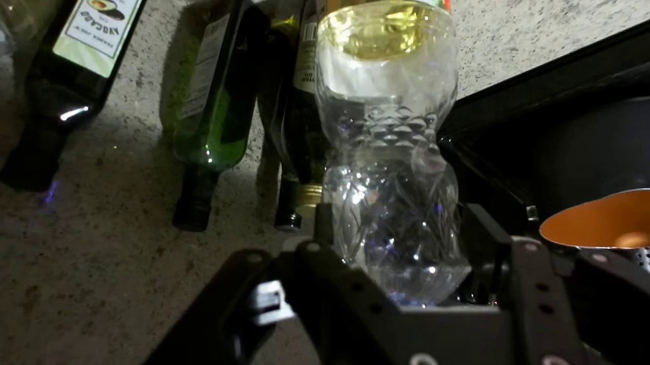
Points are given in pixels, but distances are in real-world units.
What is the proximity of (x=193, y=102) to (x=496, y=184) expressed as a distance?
1.856ft

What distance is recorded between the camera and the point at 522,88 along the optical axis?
1.684ft

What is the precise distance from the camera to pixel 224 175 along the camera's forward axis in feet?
1.44

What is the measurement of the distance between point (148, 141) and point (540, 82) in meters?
0.49

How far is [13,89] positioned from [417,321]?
1.241 feet

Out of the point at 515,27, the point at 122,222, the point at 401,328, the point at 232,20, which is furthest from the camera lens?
the point at 515,27

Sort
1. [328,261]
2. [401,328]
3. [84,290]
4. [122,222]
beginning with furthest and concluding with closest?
[122,222], [84,290], [328,261], [401,328]

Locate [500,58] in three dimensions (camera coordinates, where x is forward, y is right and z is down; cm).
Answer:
(49.7, 23.0, -16.7)

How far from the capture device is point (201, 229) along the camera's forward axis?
35.2 cm

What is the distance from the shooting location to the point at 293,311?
120 mm

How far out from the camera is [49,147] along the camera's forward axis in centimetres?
28.7

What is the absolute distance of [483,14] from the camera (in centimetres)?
43.8

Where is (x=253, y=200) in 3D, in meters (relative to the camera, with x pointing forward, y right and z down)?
(0.460, -0.092, 0.021)

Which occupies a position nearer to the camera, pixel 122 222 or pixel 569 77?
pixel 122 222

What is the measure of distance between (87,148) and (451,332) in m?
0.36

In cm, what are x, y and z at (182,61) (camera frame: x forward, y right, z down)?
(43.3, -16.9, -14.2)

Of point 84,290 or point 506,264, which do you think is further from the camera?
point 84,290

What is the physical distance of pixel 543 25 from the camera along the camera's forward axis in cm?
44.4

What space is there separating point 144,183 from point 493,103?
0.47m

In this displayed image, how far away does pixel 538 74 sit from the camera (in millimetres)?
504

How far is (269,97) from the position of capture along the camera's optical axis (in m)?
0.51

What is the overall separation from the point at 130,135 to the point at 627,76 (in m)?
0.56

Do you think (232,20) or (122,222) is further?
(232,20)
